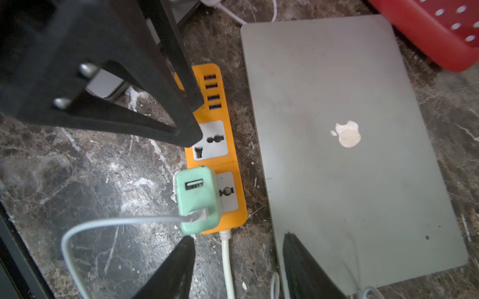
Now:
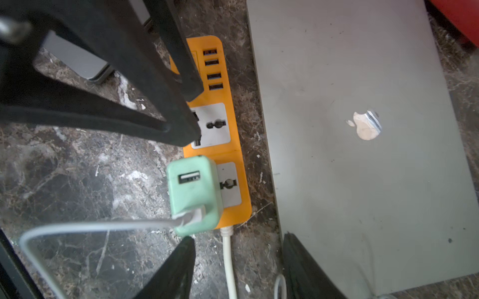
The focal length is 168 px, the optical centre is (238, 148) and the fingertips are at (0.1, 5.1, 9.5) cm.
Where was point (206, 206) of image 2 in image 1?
[209, 208]
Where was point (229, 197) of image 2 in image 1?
[227, 203]
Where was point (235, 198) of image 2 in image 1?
[232, 204]
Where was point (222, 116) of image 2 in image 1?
[221, 132]
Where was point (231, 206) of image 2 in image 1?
[229, 211]
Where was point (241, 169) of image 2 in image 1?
[237, 178]
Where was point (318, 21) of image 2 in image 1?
[302, 46]
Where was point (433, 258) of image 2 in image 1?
[413, 254]
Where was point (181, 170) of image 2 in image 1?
[187, 178]
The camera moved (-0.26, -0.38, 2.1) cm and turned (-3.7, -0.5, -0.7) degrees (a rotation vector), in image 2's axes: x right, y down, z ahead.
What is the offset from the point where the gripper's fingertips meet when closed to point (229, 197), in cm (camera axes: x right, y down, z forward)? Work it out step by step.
Match in image 1: (227, 203)
Lens distortion: small
Without the rotation = (227, 203) rotated by (3.7, 0.5, 0.7) degrees = (228, 191)
Shift in y = 191 - 197 = -6 px, too small to triangulate
Depth by eye ≈ 13.9 cm
Right of the camera ≈ -0.8 cm
Down from the camera ≈ 3.8 cm
Offset = (right, down, depth) - fingertips = (-0.8, 3.8, 13.9) - (0.1, 5.1, 9.5) = (-0.9, -1.3, 4.4) cm
Between the fingers? no
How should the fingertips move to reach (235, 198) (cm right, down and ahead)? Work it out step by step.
Match in image 1: (232, 204)
Lens distortion: small
Without the rotation = (232, 204) rotated by (3.7, 0.5, 0.7) degrees = (233, 192)
Shift in y = 192 - 198 = -6 px, too small to triangulate
Depth by eye ≈ 14.0 cm
Right of the camera ≈ -0.2 cm
Down from the camera ≈ 3.9 cm
Offset = (right, down, depth) - fingertips = (-0.2, 3.9, 14.0) - (0.1, 5.1, 9.5) = (-0.3, -1.2, 4.5) cm
Between the fingers? no
